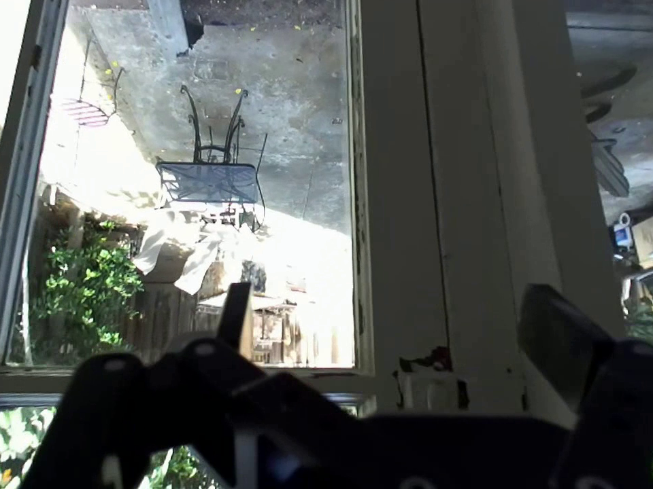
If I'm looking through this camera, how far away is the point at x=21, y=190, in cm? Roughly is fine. 32 cm.
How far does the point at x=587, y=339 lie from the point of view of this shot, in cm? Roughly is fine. 13 cm.
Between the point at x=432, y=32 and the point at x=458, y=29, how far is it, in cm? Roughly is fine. 2 cm.
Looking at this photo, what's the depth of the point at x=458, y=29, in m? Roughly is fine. 0.40 m.
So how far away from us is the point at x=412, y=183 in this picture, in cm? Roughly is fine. 35 cm.
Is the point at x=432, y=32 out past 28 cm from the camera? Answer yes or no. Yes.
